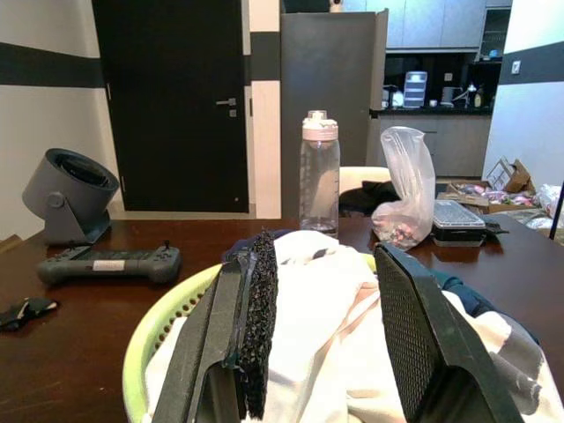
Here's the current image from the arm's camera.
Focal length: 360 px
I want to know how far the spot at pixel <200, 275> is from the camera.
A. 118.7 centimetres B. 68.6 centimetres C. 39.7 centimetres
C.
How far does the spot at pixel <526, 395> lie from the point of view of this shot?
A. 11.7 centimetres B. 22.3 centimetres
B.
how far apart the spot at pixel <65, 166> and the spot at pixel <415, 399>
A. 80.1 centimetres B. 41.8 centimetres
A.
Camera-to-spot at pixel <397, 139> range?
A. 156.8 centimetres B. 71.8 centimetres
B.
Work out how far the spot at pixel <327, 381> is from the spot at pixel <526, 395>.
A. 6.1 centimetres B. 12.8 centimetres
B.
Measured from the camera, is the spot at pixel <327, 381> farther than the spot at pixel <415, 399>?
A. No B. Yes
B.
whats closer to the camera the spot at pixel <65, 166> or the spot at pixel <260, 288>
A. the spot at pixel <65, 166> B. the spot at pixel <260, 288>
B.
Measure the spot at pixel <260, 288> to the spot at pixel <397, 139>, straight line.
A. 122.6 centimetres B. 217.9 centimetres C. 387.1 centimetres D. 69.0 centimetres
D.
